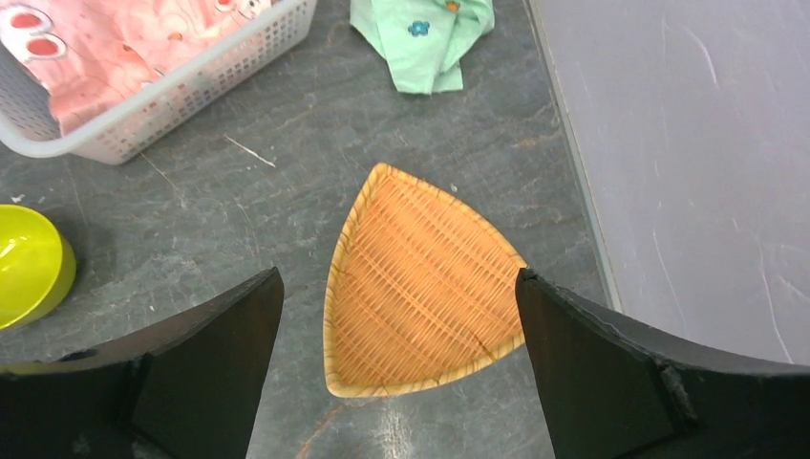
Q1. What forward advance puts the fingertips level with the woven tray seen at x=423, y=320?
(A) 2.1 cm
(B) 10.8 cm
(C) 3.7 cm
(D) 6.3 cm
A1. (B) 10.8 cm

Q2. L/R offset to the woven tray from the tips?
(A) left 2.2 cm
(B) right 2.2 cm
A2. (B) right 2.2 cm

